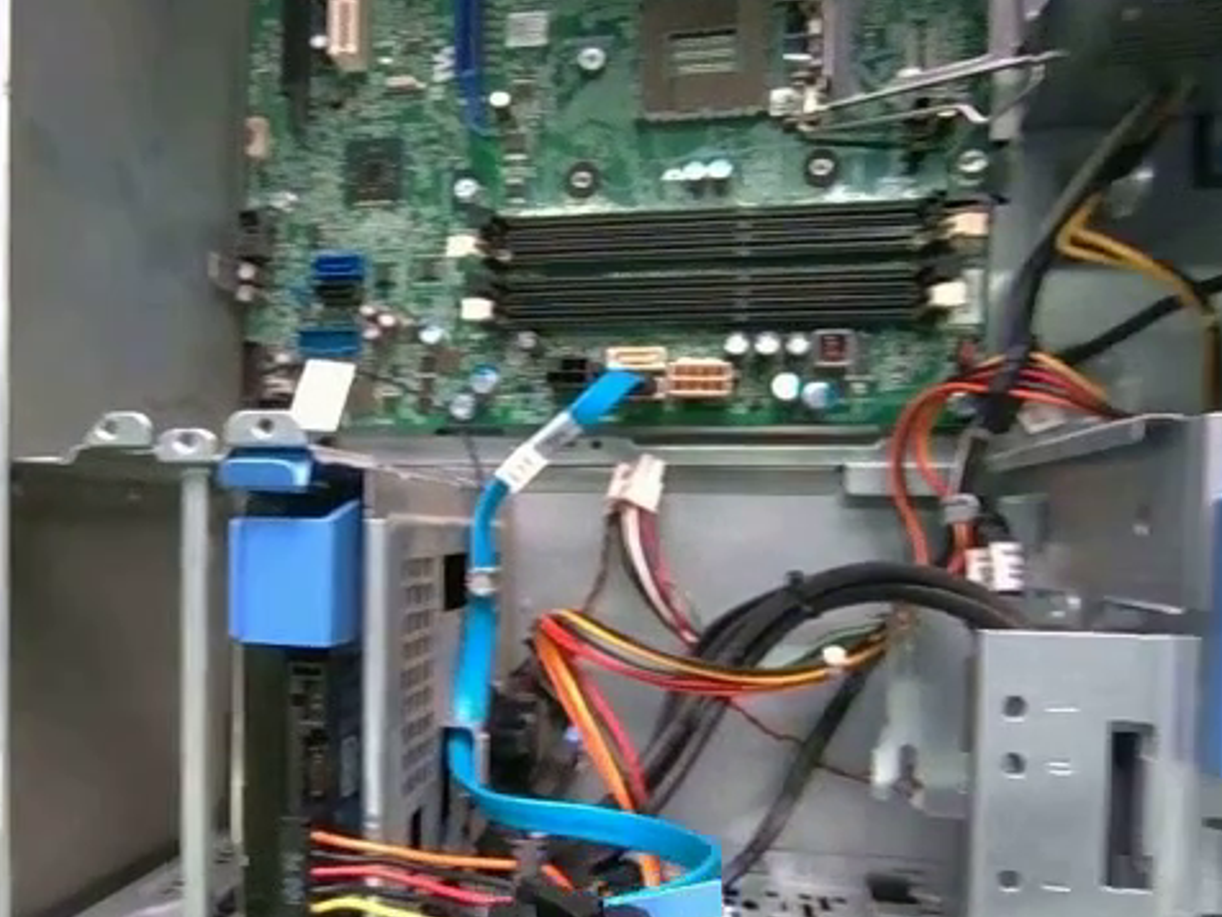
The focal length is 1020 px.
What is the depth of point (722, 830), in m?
0.34
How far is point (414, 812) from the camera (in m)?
0.25
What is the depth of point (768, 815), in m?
0.33
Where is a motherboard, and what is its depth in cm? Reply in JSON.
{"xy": [686, 160], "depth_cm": 32.7}
